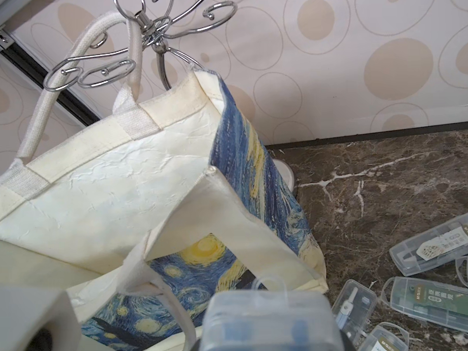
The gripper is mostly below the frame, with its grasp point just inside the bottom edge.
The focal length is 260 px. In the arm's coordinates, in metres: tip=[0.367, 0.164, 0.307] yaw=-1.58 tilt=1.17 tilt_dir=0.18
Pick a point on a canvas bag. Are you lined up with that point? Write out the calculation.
Canvas bag: at (164, 190)
Spot straight below the gripper: (271, 348)
Offset right in the image ≈ -0.200 m
Offset up in the image ≈ 0.206 m
Image right, in the arm's axes = (cos(yaw), sin(yaw)) = (cos(-1.58), sin(-1.58)) = (-0.009, -1.000)
Image up, in the arm's axes = (-sin(yaw), cos(yaw)) = (1.000, -0.009)
Move = offset right × image right + offset up × image up = -0.200 × (-0.009, -1.000) + 0.206 × (1.000, -0.009) = (0.208, 0.198) m
New position = tip + move = (0.367, 0.164) + (0.208, 0.198) = (0.575, 0.362) m
Length of the move = √(0.208² + 0.198²) = 0.287 m
Lined up (within 0.02 m)? 0.287 ≥ 0.02, so no
